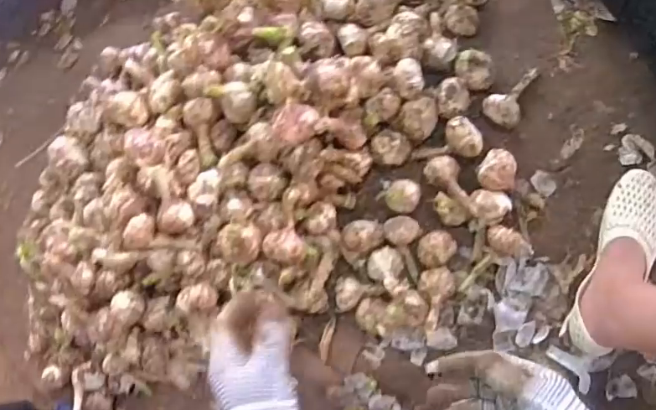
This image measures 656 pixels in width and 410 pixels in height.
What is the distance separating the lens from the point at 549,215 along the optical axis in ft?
2.109

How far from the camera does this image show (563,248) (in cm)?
63.6

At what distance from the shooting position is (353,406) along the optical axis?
2.158ft

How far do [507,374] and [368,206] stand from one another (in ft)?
1.248

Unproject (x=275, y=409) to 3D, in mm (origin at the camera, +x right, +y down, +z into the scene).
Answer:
(-38, 153, 364)

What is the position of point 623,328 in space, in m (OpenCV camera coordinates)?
(0.352, 0.132, 0.521)

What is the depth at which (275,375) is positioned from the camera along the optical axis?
1.209ft

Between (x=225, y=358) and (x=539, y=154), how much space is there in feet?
1.588

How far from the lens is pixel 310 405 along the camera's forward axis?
692mm

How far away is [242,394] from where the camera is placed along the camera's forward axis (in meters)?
0.372

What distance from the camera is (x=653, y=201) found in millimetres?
561

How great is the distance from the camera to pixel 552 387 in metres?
0.337

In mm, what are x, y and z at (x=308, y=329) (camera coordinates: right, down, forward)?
(-26, 169, 685)

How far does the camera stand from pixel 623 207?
0.565m
